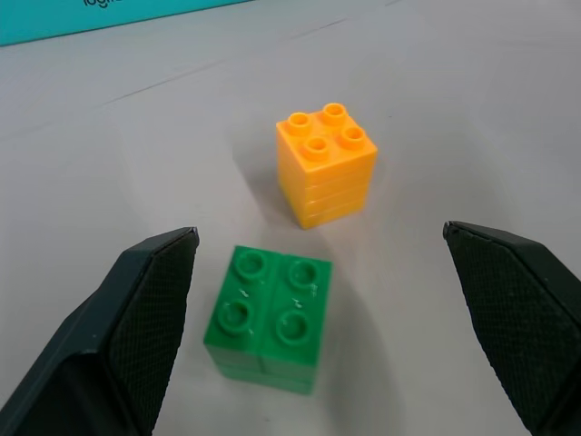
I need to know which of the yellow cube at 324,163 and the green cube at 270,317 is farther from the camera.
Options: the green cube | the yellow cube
the yellow cube
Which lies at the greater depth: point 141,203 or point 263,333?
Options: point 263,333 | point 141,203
point 141,203
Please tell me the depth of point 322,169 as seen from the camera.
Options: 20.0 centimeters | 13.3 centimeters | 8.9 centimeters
13.3 centimeters
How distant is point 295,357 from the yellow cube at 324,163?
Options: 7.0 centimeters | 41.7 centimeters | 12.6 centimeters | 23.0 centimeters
7.0 centimeters
